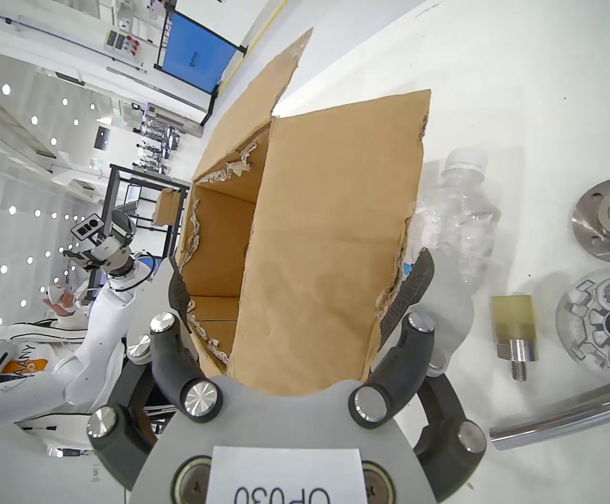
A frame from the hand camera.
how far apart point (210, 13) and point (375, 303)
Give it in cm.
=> 390.1 centimetres
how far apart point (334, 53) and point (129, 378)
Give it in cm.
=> 195.6 centimetres
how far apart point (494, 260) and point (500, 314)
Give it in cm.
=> 4.8 centimetres
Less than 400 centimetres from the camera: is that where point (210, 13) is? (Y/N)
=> Y
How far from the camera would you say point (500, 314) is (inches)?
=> 6.1 inches
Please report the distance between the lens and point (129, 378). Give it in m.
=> 0.074 metres
